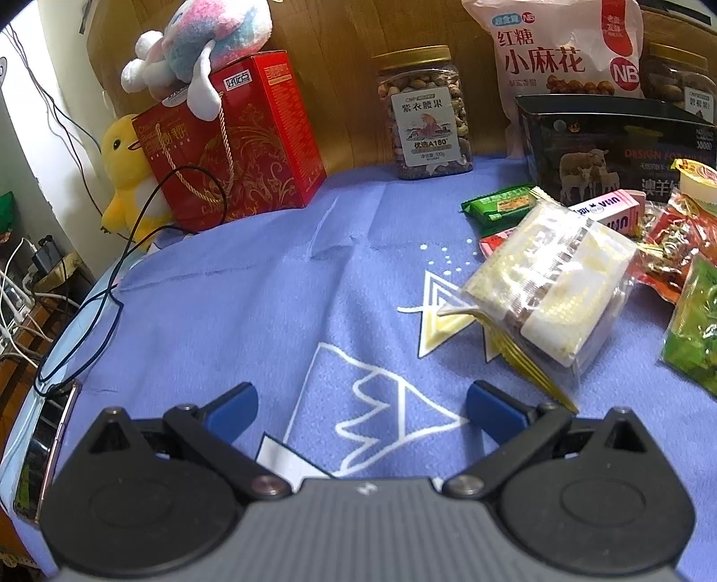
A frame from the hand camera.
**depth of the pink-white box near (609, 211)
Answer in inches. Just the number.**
6.5

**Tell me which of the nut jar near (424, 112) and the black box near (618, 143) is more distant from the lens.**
nut jar

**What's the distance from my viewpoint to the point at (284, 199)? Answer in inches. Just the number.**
14.8

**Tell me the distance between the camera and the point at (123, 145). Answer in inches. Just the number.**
13.2

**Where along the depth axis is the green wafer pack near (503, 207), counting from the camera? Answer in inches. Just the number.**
8.8

